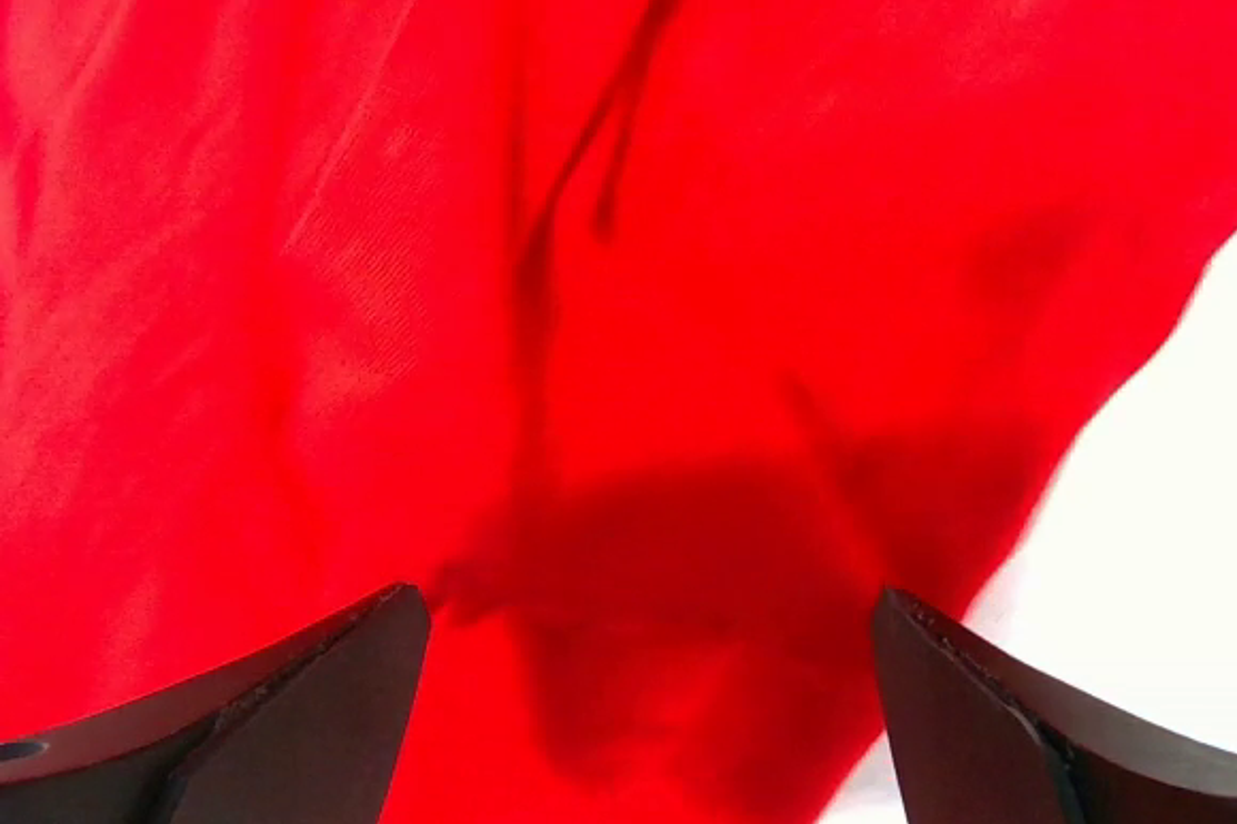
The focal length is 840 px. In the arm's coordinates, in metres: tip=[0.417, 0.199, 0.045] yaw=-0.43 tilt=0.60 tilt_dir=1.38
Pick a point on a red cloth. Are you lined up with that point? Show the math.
Red cloth: at (670, 331)
Spot straight below the gripper: (665, 574)
Offset right in the picture ≈ 0.002 m
Offset up in the picture ≈ 0.047 m
Picture right, in the arm's axes = (cos(yaw), sin(yaw)) = (cos(-0.43), sin(-0.43)) = (0.909, -0.417)
Picture up, in the arm's axes = (-sin(yaw), cos(yaw)) = (0.417, 0.909)
Move = offset right · picture right + offset up · picture up = 0.002 · (0.909, -0.417) + 0.047 · (0.417, 0.909) = (0.021, 0.042) m
New position = tip + move = (0.417, 0.199) + (0.021, 0.042) = (0.438, 0.241) m
Distance to move = √(0.021² + 0.042²) = 0.047 m
Lined up (within 0.02 m)? 0.047 ≥ 0.02, so no
